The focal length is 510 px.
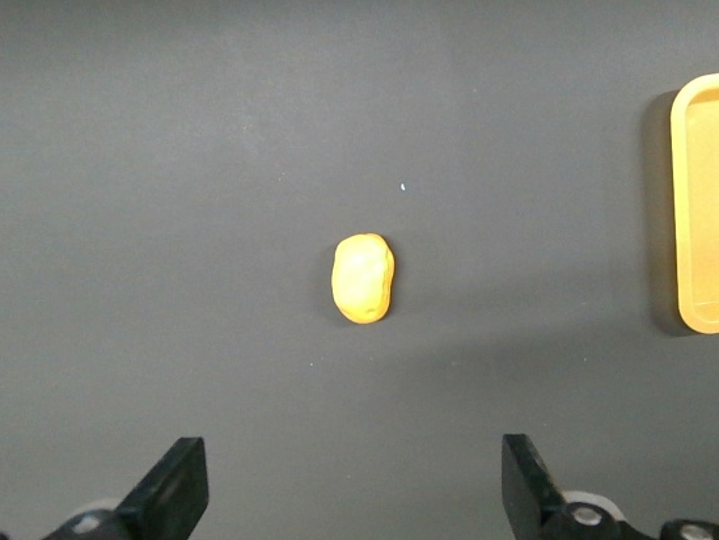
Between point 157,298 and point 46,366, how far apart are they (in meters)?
0.157

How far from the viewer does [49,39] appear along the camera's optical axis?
53.0cm

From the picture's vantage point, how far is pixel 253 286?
564mm

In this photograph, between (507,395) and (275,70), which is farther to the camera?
(507,395)

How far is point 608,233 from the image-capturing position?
53.1cm

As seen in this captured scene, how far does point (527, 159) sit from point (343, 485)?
0.426 m

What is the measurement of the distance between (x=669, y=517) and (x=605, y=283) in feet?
1.005

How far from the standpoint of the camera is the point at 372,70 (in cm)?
51.7

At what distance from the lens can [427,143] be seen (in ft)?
1.729

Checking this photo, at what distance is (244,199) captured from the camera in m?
0.548

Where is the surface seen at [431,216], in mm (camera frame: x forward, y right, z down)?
(540, 77, -56)

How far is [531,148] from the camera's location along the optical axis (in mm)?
521

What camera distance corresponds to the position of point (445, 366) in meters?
0.568

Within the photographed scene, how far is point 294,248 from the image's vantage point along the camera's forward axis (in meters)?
0.554

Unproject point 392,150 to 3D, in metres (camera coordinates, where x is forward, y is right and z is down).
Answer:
(0.530, 0.034, -0.125)

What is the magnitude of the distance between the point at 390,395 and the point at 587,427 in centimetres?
23.2

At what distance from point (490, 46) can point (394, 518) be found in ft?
1.776

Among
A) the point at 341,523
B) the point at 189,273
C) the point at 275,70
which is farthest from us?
the point at 341,523

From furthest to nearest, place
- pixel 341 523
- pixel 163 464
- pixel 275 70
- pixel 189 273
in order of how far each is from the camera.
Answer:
pixel 341 523, pixel 189 273, pixel 275 70, pixel 163 464

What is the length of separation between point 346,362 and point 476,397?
154 millimetres

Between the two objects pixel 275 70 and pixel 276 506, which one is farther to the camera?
pixel 276 506

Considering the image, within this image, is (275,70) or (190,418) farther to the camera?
(190,418)

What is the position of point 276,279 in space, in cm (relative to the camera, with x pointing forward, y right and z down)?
(56.1, -9.0, 1.1)
